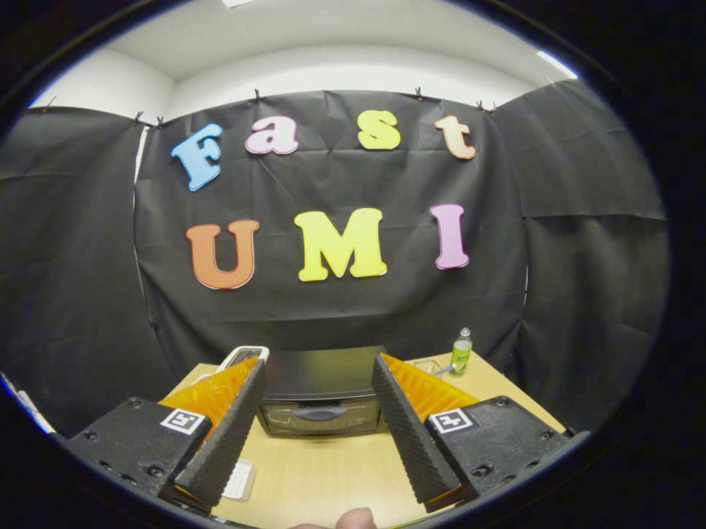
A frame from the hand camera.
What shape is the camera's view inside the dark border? The view is rounded, roughly like an oval.
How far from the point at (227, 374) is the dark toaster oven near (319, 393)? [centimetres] The 3D distance between the dark toaster oven near (319, 393) and the point at (227, 374) comes to 38.0 cm.
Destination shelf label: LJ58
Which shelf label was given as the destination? The destination shelf label is LJ58.
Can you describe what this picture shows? A fisheye view shows two gripper jaws over a wooden table with a dark oven and a bottle, in front of a black curtain decorated with colourful letters.
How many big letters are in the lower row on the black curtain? Three letters.
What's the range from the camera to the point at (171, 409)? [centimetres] The distance between the lens and the point at (171, 409) is 5.3 cm.
